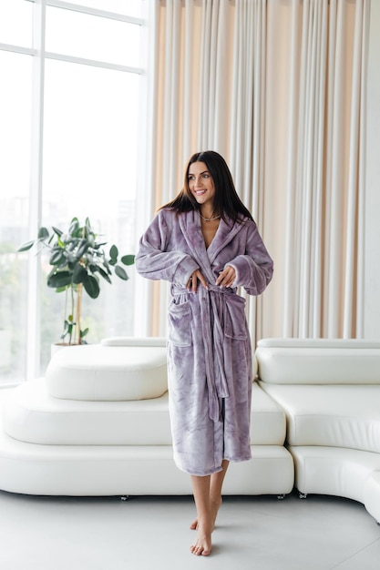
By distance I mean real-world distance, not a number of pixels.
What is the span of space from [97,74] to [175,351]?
3692 mm

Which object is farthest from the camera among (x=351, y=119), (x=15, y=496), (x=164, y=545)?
(x=351, y=119)

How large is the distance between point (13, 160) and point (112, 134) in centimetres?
90

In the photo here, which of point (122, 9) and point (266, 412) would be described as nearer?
point (266, 412)

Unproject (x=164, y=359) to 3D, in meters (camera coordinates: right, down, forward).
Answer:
(-0.11, 0.33, 2.71)

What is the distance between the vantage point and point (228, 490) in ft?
8.20

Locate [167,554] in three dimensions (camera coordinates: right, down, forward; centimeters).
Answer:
(-8, 91, 208)

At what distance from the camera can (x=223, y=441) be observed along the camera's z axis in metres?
2.16

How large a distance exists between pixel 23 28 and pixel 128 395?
3462 mm

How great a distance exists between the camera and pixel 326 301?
500 centimetres

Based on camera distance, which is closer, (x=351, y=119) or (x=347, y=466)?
(x=347, y=466)

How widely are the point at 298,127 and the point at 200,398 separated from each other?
3361 millimetres

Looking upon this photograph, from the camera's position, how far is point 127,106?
5.30 meters

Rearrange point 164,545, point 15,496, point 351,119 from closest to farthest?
1. point 164,545
2. point 15,496
3. point 351,119

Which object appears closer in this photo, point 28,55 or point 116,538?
point 116,538

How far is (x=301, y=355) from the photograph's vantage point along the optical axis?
314cm

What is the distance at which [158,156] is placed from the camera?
502cm

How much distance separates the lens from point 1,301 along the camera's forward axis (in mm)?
4844

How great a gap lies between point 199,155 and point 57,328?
3.16m

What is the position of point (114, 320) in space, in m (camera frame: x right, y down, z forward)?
(-0.66, 0.31, 5.36)

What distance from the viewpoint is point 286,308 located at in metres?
4.98

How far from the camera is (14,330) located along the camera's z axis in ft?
16.2

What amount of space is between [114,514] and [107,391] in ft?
1.60
